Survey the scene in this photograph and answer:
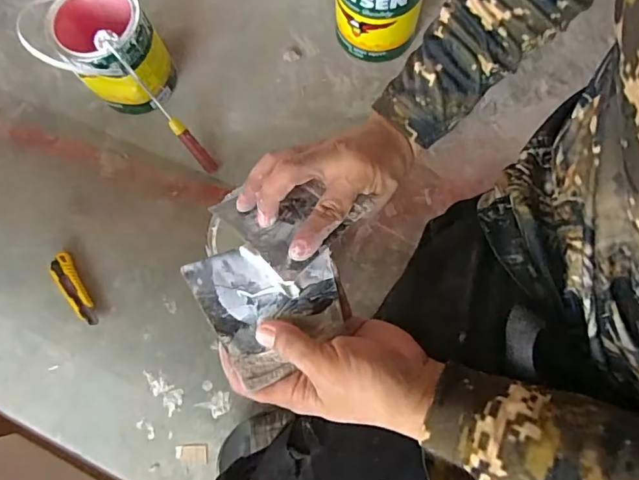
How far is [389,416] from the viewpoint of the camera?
13.20 inches

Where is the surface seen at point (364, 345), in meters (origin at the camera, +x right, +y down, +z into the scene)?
(0.030, 0.071, 0.343)

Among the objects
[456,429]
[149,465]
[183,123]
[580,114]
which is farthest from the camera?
[183,123]

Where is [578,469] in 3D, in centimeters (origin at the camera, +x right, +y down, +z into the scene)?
(14.9, 13.1, 29.8)

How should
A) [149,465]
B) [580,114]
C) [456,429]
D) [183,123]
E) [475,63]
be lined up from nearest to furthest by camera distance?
[456,429]
[580,114]
[475,63]
[149,465]
[183,123]

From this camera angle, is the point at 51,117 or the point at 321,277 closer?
the point at 321,277

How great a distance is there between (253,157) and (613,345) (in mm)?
724

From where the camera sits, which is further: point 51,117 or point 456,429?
point 51,117

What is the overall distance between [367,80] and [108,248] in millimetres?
596

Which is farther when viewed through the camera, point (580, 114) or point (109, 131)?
point (109, 131)

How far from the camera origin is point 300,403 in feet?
1.154

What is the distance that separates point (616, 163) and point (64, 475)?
636 millimetres

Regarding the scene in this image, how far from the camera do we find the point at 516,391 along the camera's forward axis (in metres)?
0.337

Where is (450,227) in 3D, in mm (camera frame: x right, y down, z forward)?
(120, -12, 454)

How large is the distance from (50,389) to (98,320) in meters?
0.130

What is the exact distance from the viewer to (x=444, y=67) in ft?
1.356

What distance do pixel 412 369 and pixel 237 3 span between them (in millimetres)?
927

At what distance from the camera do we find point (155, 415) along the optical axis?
836 millimetres

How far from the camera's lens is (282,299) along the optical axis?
376mm

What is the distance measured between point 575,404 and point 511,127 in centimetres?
68.8

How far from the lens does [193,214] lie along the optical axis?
0.923m

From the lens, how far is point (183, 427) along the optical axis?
831 mm

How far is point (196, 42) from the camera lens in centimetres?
99.5
